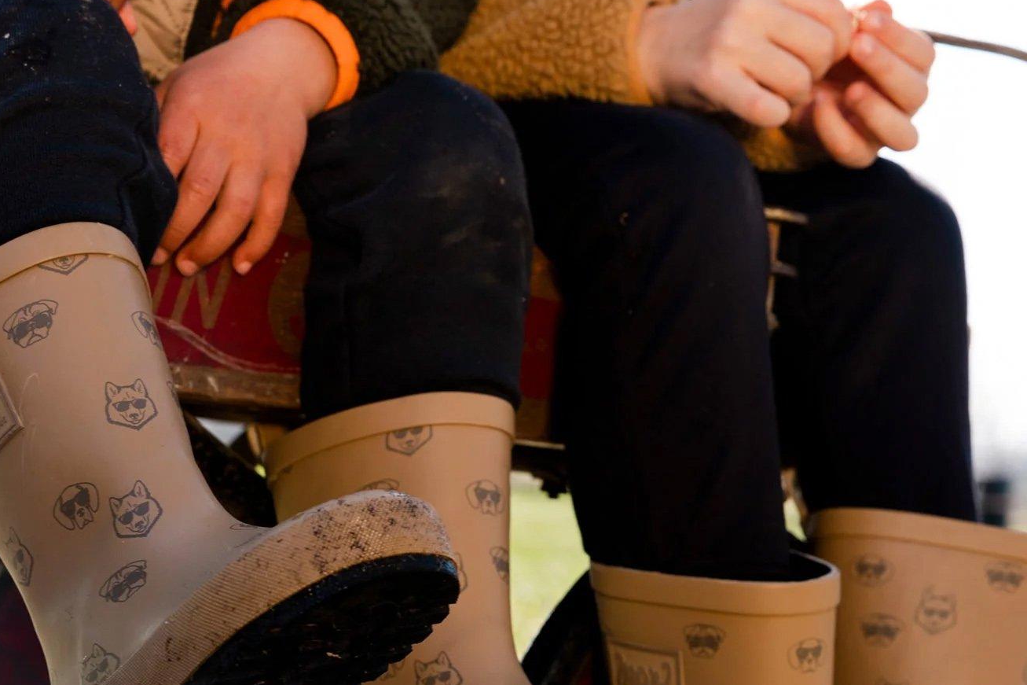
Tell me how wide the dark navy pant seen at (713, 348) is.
28.4 centimetres

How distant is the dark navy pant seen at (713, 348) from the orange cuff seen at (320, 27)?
22.8 centimetres

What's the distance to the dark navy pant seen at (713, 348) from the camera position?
99.8 centimetres

